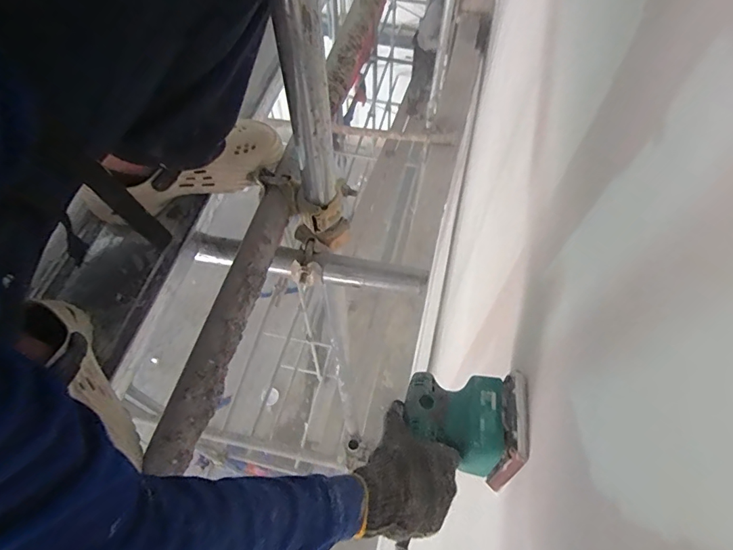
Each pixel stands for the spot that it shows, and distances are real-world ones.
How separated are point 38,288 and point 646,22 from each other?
0.55 m

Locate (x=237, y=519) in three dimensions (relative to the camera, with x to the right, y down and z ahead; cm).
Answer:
(-9.3, 17.8, 32.9)

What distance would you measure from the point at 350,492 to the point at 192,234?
0.42 metres

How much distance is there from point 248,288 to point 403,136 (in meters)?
2.24

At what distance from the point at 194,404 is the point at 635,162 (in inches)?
19.03

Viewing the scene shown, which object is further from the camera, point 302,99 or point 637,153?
point 302,99

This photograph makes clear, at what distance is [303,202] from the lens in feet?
2.06

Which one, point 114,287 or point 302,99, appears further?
point 114,287

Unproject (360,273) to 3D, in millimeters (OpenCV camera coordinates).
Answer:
(-9, -3, 654)

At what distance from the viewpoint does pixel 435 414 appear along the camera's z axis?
1.653 ft

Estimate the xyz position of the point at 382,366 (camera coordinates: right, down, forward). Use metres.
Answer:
(0.070, 0.394, 1.957)

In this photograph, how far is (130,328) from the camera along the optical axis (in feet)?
1.84

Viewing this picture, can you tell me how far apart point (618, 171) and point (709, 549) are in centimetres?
28.2

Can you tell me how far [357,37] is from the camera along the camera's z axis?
2.732ft

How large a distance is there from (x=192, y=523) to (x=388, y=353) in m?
1.75

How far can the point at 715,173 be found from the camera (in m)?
0.24

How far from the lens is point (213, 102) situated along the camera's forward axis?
566mm

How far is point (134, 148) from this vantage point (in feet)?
1.87

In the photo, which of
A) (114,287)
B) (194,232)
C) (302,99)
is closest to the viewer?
(302,99)

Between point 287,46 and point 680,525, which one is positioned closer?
point 680,525

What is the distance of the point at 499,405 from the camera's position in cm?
50.0

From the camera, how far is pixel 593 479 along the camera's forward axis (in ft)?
1.01

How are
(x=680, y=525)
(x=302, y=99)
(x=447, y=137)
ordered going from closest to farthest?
(x=680, y=525)
(x=302, y=99)
(x=447, y=137)
